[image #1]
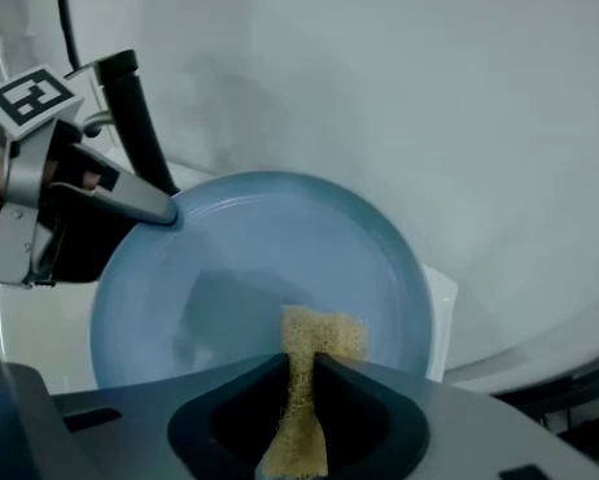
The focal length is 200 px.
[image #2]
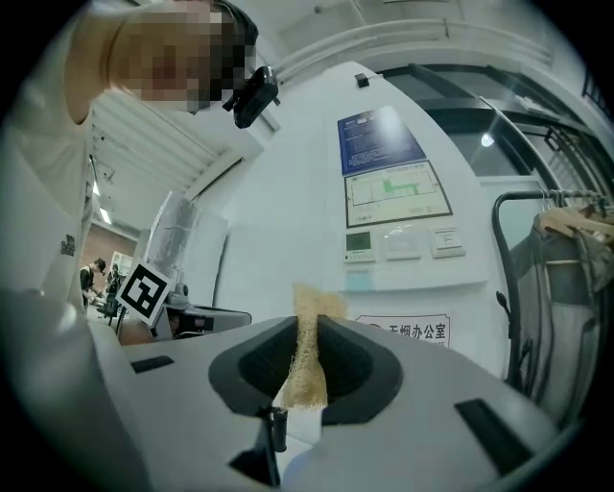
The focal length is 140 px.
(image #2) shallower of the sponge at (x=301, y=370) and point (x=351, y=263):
sponge at (x=301, y=370)
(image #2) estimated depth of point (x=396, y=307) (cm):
32.2
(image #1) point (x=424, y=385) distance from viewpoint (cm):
5.8
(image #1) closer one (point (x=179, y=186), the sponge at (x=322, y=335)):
sponge at (x=322, y=335)
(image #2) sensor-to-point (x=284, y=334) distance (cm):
8.5
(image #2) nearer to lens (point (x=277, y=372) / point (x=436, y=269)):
point (x=277, y=372)
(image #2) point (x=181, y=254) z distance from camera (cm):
52.8
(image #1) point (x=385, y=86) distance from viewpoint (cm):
11.0
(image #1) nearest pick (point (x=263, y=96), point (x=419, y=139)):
point (x=419, y=139)
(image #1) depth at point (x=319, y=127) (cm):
15.4
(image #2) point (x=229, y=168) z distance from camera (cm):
123.5
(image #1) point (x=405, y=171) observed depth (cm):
13.9
